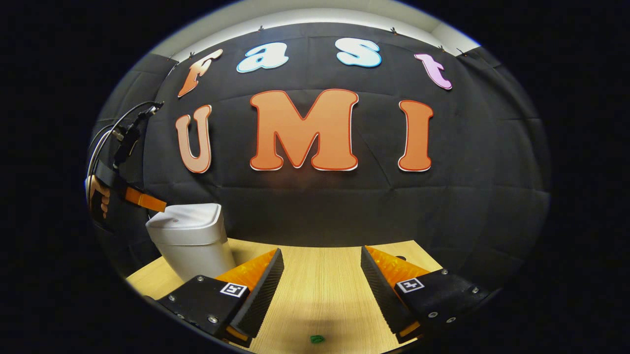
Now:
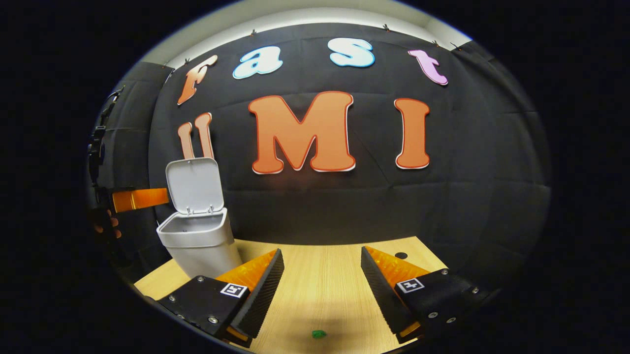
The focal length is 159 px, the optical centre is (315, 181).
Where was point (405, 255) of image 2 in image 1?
[404, 258]
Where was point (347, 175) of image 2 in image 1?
[348, 175]
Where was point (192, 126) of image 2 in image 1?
[191, 118]
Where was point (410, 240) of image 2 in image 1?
[408, 243]
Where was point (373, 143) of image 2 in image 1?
[376, 143]
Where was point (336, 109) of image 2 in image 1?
[341, 107]
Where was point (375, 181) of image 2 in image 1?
[376, 183]
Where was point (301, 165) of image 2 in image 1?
[302, 163]
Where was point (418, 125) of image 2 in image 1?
[421, 128]
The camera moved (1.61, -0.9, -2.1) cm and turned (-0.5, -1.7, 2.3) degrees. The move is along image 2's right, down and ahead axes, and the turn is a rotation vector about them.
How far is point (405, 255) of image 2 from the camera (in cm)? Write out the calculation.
In image 1: (404, 258)
Lens distortion: too large to triangulate
Depth ≈ 52.2 cm
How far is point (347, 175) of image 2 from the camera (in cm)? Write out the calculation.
In image 1: (348, 175)
Lens distortion: small
Without the rotation = (348, 175) rotated by (0.5, 1.7, -2.3) degrees = (353, 172)
Disparity in x = 353 - 347 = 6 px, too small to triangulate
Depth ≈ 58.1 cm
